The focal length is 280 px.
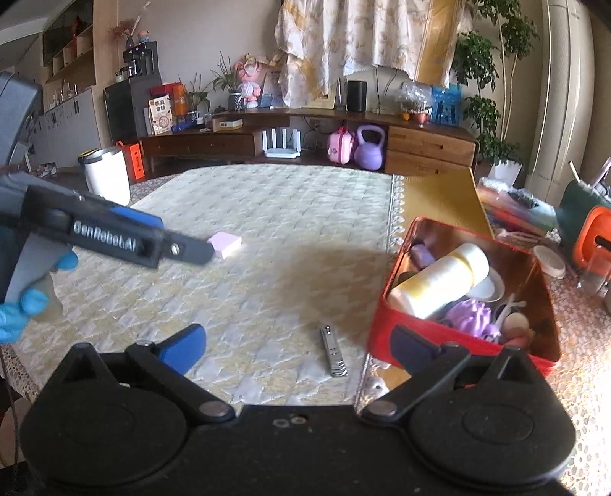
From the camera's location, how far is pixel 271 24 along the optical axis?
146.3cm

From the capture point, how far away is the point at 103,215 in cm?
11.7

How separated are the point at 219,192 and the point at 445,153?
4.325 feet

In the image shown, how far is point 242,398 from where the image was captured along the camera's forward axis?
21.5cm

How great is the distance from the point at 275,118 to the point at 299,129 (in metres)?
0.202

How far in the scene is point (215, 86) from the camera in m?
1.839

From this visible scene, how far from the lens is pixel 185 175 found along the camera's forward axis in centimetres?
65.4

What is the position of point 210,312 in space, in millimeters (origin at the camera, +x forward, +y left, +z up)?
(297, 98, -57)

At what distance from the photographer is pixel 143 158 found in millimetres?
2143

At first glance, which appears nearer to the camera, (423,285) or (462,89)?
(423,285)

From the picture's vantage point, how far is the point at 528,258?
277 millimetres

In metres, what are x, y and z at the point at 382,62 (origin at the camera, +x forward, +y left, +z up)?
(1.340, -0.493, 1.181)

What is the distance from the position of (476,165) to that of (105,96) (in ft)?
10.112

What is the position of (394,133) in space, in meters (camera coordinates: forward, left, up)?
(1.399, -0.520, 0.700)

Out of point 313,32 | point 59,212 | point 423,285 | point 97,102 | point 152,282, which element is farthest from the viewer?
point 97,102

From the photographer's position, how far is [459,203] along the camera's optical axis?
48.6 centimetres

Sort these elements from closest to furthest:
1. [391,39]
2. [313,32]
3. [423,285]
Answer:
[423,285]
[391,39]
[313,32]

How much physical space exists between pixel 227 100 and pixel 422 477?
2.327 m

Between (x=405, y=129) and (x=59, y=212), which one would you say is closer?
(x=59, y=212)

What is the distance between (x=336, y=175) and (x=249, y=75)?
63.48 inches

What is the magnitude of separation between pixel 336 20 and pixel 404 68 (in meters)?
0.533

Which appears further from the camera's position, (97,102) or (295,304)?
(97,102)

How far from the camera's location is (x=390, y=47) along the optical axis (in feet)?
4.132
